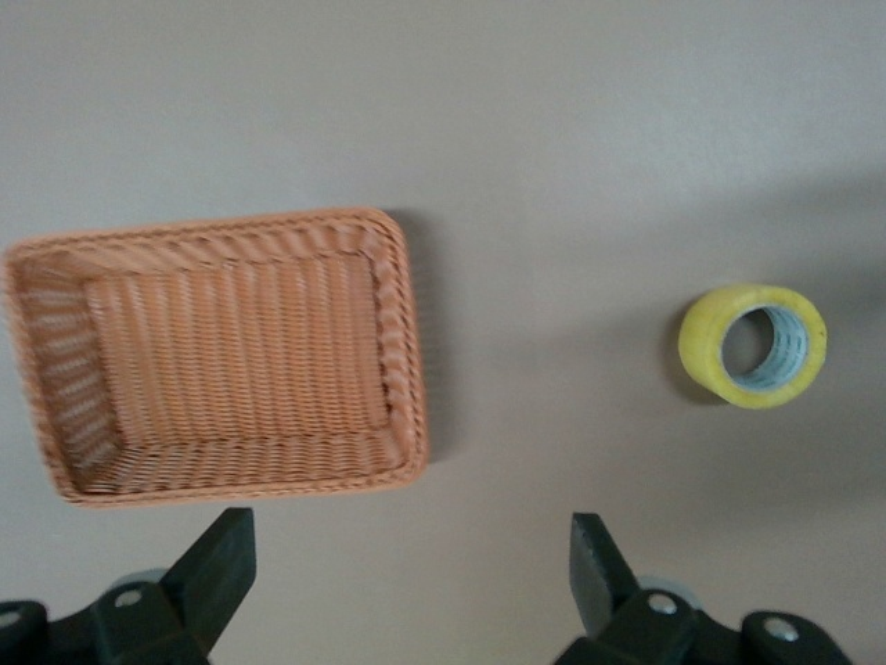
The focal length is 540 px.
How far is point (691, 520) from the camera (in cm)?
55.1
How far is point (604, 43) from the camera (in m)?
0.470
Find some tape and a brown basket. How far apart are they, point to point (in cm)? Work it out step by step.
Tape: at (795, 359), depth ≈ 48.2 cm
Brown basket: at (223, 359), depth ≈ 51.8 cm
Difference in the image plane ≈ 53.2 cm
Depth difference = 51.8 − 48.2 = 3.6 cm
Total distance = √(difference in the image plane² + depth difference²) = √(53.2² + 3.6²) = 53.3 cm
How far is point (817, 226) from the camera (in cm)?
49.9
